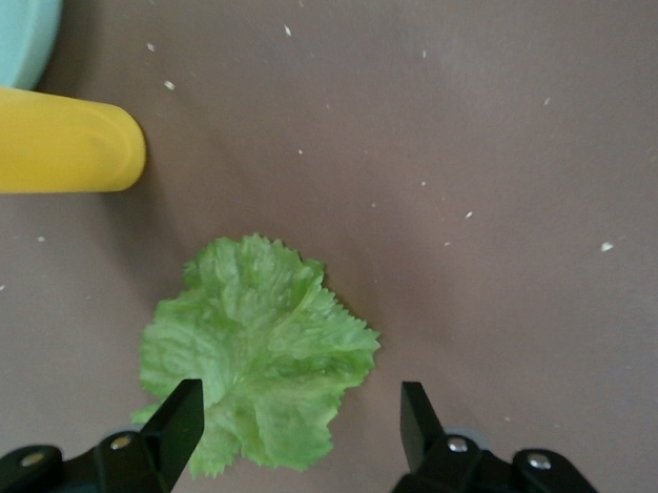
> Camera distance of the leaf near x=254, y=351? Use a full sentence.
Looking through the camera, the leaf near x=254, y=351 is about 208 mm away.
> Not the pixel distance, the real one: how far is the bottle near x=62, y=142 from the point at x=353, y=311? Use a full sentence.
The distance from the bottle near x=62, y=142 to the point at x=353, y=311 is 152 mm.
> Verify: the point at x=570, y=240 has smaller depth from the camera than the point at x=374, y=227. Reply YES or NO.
YES
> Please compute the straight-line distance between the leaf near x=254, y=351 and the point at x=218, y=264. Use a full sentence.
The leaf near x=254, y=351 and the point at x=218, y=264 sit about 49 mm from each other.
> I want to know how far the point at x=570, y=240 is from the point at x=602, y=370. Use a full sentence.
The point at x=602, y=370 lies at a distance from the point at x=570, y=240 of about 55 mm.
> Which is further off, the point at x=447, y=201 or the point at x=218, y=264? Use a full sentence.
Checking the point at x=447, y=201 against the point at x=218, y=264, the farther from the camera turns out to be the point at x=218, y=264.
